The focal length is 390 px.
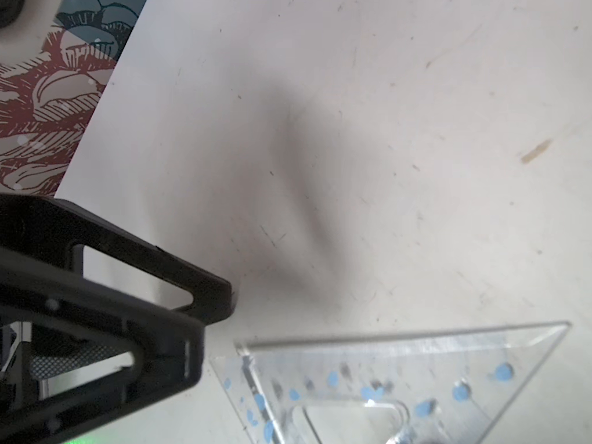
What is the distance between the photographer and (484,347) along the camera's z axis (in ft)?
0.270

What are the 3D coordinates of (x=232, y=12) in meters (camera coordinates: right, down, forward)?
(-0.032, -0.106, 0.236)

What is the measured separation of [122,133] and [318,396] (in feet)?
0.882

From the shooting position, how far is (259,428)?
5.04 inches

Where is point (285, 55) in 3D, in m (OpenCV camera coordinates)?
(-0.003, -0.066, 0.180)

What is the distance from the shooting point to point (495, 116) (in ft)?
0.317

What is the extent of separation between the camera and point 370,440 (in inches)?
3.82

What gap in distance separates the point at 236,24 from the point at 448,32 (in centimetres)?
14.2

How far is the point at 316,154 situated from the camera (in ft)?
0.475

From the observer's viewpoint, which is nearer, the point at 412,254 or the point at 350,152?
the point at 412,254

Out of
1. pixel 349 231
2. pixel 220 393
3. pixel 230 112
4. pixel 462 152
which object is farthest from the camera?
pixel 230 112

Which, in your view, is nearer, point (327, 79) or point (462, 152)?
point (462, 152)

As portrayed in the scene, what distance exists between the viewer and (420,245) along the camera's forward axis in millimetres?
102

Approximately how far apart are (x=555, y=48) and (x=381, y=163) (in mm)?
52

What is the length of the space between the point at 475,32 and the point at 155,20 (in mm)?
302

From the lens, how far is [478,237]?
0.090m

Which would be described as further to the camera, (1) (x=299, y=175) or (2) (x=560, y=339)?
(1) (x=299, y=175)

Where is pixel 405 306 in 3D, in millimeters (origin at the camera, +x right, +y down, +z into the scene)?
(30, 21, 100)

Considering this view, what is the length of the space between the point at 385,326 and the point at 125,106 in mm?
300

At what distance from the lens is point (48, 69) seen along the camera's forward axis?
452mm

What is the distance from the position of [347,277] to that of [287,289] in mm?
27

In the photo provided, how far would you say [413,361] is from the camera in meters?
0.094

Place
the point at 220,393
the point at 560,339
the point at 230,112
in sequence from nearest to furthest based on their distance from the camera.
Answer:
1. the point at 560,339
2. the point at 220,393
3. the point at 230,112
